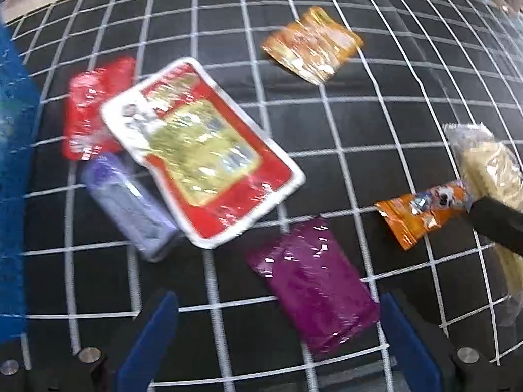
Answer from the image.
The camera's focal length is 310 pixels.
(1) If the picture were mirrored top-to-bottom, would the purple candy pack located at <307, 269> then sit nearer the top edge than the small red packet located at <88, 136>?
Solution: yes
(2) If the purple candy pack were exchanged with the small red packet located at <88, 136>, would the purple candy pack have to travel leftward in the camera's view?
Solution: yes
(3) If the small red packet located at <88, 136> and the purple candy pack swapped places, on which side of the purple candy pack would the small red packet located at <88, 136> then be in the image, left or right?
Solution: right
